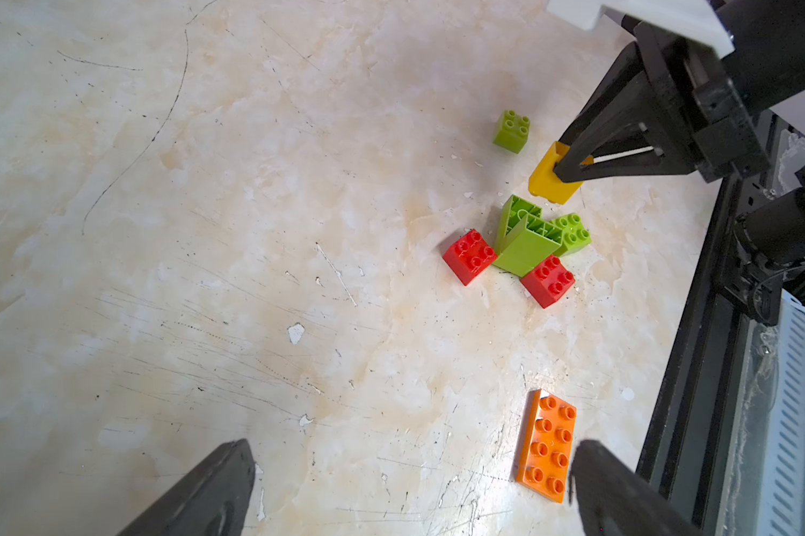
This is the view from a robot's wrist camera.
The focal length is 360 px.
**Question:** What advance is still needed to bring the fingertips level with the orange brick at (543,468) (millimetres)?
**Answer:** 100 millimetres

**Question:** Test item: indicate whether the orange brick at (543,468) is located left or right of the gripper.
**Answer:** right

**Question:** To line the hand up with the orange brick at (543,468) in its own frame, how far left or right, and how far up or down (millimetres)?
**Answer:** right by 96 millimetres, then down by 146 millimetres

